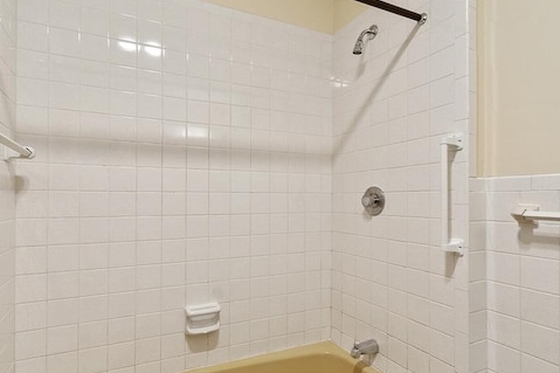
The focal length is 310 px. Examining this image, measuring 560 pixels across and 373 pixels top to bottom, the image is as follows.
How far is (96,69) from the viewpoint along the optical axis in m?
1.36

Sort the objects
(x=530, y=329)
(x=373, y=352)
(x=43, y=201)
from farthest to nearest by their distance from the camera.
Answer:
(x=373, y=352), (x=43, y=201), (x=530, y=329)

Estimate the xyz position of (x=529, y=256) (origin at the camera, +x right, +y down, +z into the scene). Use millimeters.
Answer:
(824, 233, 1077)

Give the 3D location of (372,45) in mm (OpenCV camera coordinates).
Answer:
(467, -721, 1628)

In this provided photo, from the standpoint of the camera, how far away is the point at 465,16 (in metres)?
1.20

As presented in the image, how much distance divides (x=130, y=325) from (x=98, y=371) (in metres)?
0.22

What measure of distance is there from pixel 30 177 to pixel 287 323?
55.9 inches

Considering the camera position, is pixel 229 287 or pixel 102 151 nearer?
pixel 102 151

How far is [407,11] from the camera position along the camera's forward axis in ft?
4.34

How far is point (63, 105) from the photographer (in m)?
1.31

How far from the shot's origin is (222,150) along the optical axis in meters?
1.60

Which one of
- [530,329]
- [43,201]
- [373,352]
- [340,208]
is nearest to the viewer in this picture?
[530,329]

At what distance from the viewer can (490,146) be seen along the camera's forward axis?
3.93 feet

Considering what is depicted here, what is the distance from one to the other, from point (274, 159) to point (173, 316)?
938 mm

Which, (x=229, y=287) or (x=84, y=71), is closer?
(x=84, y=71)

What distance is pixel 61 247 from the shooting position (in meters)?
1.30

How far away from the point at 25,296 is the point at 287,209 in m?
1.24

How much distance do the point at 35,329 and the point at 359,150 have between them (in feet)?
5.53

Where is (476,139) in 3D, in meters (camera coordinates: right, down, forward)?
(0.73, -0.17, 1.21)

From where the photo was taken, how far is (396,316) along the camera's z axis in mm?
1457

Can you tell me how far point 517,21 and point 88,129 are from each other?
5.58ft

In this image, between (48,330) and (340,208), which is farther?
(340,208)

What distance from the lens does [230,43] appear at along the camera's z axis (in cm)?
163
